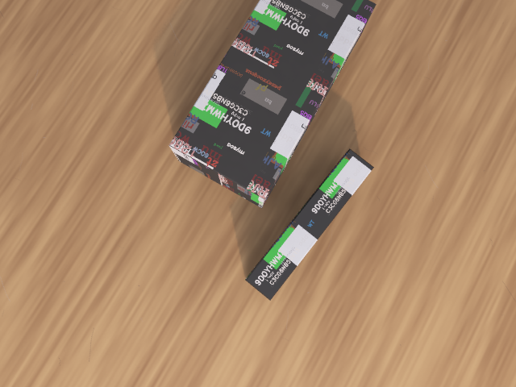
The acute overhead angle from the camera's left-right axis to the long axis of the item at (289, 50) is 60 degrees.
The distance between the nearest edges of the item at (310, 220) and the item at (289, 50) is 0.022 meters.
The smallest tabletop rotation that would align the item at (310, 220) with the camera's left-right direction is 51 degrees.
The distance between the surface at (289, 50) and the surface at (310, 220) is 0.114 meters.
